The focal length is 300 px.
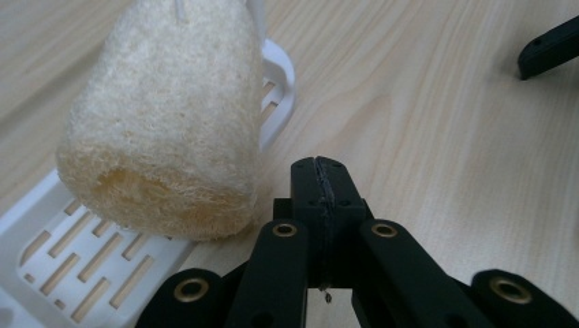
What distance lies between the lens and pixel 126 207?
9.9 centimetres

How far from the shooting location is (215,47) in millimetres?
101

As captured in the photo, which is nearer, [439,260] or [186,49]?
[186,49]

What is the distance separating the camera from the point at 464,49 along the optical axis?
0.609 feet

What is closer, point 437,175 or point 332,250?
point 332,250

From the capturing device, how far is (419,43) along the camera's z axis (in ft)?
0.617

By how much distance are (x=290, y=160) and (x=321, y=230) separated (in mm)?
74

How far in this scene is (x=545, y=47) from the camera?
154mm

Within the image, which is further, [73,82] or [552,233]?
[73,82]

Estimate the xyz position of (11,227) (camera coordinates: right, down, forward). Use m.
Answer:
(-0.119, 0.027, 0.126)

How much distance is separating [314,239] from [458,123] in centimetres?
12.5

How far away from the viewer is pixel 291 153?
0.152 m

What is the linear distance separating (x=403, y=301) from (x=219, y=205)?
69 millimetres

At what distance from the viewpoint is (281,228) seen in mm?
74

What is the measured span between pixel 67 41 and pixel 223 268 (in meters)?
0.175

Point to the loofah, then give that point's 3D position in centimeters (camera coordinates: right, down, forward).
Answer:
(171, 123), at (-3.6, -1.2, 8.9)

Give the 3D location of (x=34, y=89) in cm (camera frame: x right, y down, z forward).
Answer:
(-14.5, -4.3, 16.8)

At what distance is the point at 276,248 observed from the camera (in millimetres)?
65
